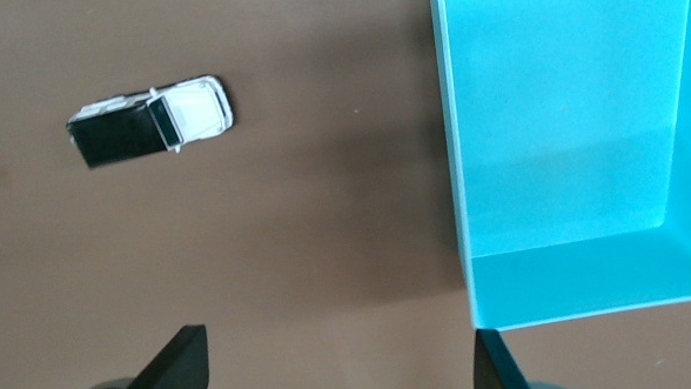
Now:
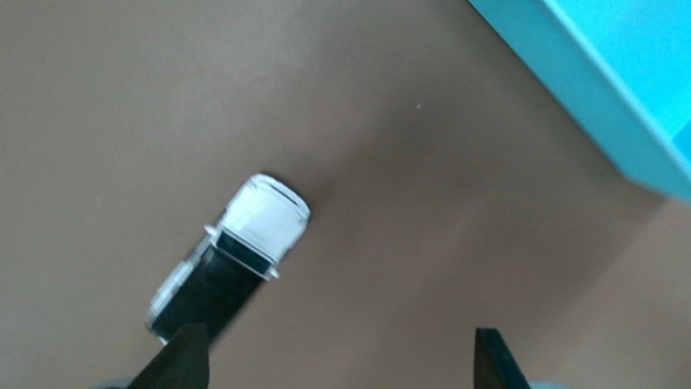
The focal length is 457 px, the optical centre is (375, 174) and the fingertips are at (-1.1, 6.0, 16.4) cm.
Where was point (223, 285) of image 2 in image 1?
[137, 133]
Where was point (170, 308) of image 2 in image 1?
[91, 122]
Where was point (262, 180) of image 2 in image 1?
[212, 84]
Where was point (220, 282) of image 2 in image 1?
[136, 129]
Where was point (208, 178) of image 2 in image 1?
[178, 53]
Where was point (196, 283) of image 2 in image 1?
[119, 118]
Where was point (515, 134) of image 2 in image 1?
[407, 176]
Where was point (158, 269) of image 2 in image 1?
[102, 88]
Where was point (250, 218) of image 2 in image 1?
[186, 103]
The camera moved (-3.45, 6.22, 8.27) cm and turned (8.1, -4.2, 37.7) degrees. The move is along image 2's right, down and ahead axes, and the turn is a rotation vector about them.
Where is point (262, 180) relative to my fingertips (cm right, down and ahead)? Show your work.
In image 1: (212, 84)
Lens distortion: small
Without the rotation = (212, 84) rotated by (-8.1, 4.2, -37.7) degrees = (247, 251)
Disparity in y = 251 − 180 = 71 px
Pixels from centre = 251 − 174 = 77 px
Depth = (focal length × move down − pixels from centre × move ahead) / disparity = (457 × 6.22 − 77 × 8.27) / 71 = (2842.54 − 636.79) / 71 = 2205.75 / 71 = 31.1 cm
Right of the camera = (x − centre x) × depth / focal length = (262 − 375) × 31.1 / 457 = -7.7 cm
Down from the camera = (y − centre y) × depth / focal length = (180 − 174) × 31.1 / 457 = 0.4 cm
From the fingertips = (right, down, depth) − fingertips = (-7.7, 0.4, 31.1) − (-1.1, 6.0, 16.4) = (-6.6, -5.6, 14.7) cm
Between the fingers? no
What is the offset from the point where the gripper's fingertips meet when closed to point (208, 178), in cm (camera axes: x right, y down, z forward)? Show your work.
In image 1: (178, 53)
Lens distortion: small
Without the rotation = (178, 53) rotated by (-8.1, 4.2, -37.7) degrees = (205, 247)
Disparity in y = 247 − 178 = 69 px
Pixels from centre = 247 − 174 = 73 px
Depth = (focal length × move down − pixels from centre × move ahead) / disparity = (457 × 6.22 − 73 × 8.27) / 69 = (2842.54 − 603.71) / 69 = 2238.83 / 69 = 32.4 cm
Right of the camera = (x − centre x) × depth / focal length = (208 − 375) × 32.4 / 457 = -11.8 cm
Down from the camera = (y − centre y) × depth / focal length = (178 − 174) × 32.4 / 457 = 0.3 cm
From the fingertips = (right, down, depth) − fingertips = (-11.8, 0.3, 32.4) − (-1.1, 6.0, 16.4) = (-10.7, -5.7, 16.0) cm
Between the fingers? no
